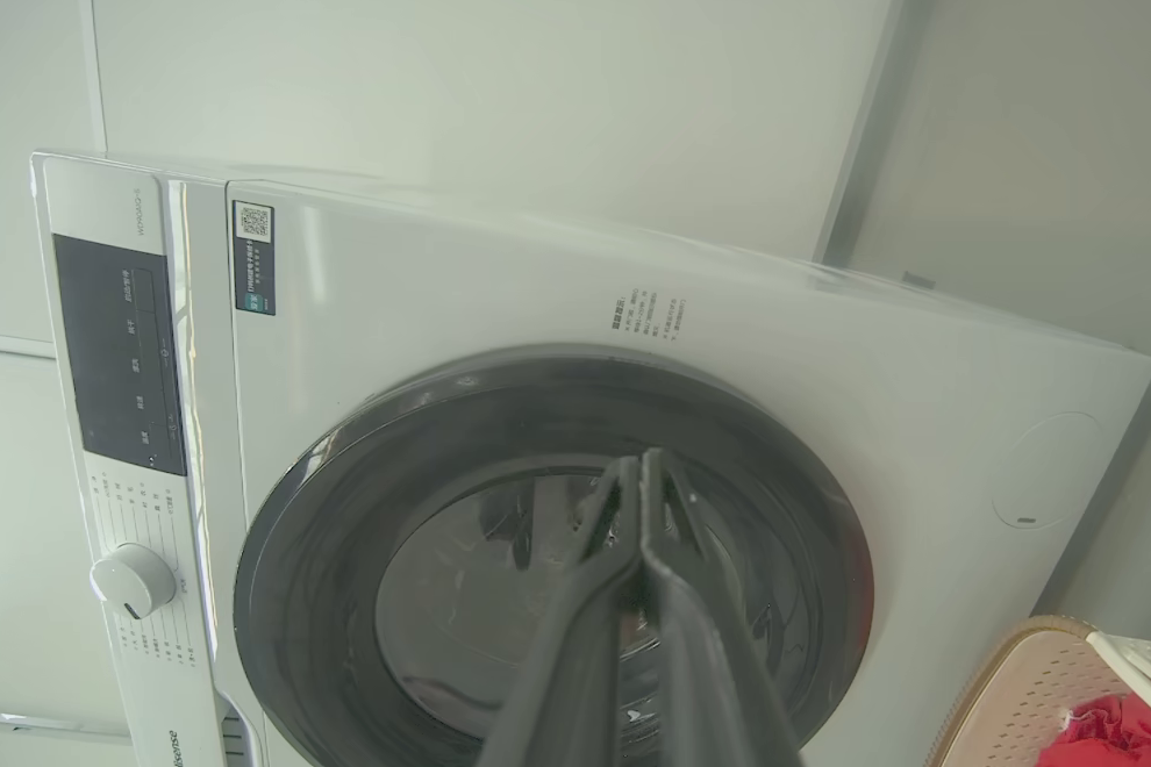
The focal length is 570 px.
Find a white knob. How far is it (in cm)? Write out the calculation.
Position in the image: (129, 573)
Endpoints: (104, 601), (163, 560)
Size in pixels = √((163 − 104)² + (601 − 560)²) = 72 px
Physical size ≈ 4.9 cm
Distance = focal length × physical size ÷ size in pixels = 570 × 4.9 ÷ 72 = 38.8 cm
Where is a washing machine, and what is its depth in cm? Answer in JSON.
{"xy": [372, 360], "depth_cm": 34.9}
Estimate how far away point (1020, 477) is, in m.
0.418
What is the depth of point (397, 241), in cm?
32.5
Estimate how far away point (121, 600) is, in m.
0.384
